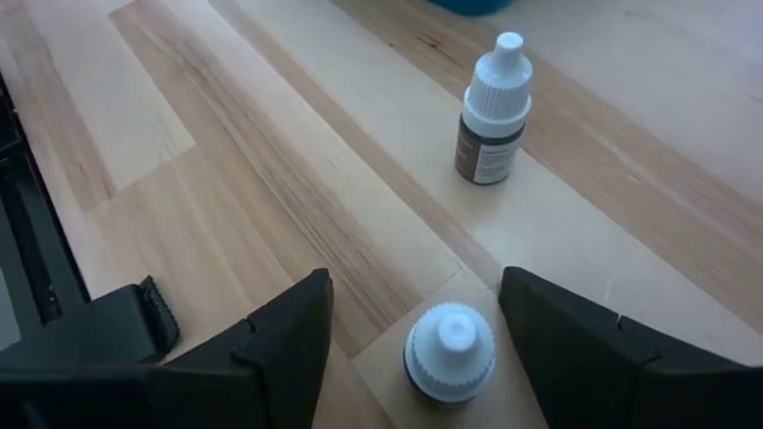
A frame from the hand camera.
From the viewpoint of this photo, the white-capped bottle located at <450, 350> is 6.6 cm away.
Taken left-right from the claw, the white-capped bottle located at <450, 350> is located 0.1 cm right.
